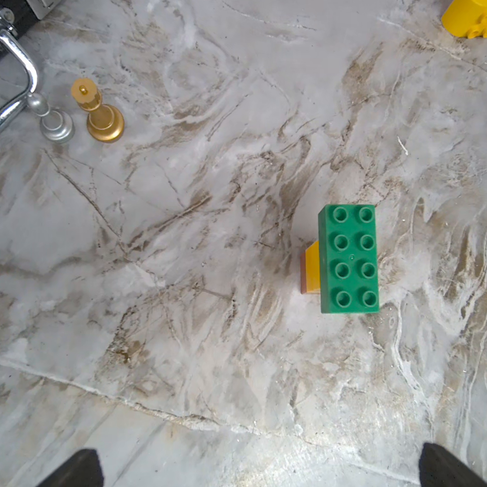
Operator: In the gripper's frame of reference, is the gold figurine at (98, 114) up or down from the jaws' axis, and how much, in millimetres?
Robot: up 83
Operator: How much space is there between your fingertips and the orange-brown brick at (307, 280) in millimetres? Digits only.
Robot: 167
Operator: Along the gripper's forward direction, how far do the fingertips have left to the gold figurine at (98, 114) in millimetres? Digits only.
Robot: 211
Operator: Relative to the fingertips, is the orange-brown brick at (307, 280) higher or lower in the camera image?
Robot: higher
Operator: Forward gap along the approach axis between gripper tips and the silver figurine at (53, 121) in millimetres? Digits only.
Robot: 215
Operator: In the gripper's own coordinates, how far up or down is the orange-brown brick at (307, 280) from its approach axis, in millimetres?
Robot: down 25
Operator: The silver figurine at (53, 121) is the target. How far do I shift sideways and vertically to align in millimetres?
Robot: left 160, up 78
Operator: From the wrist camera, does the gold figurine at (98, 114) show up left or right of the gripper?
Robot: left
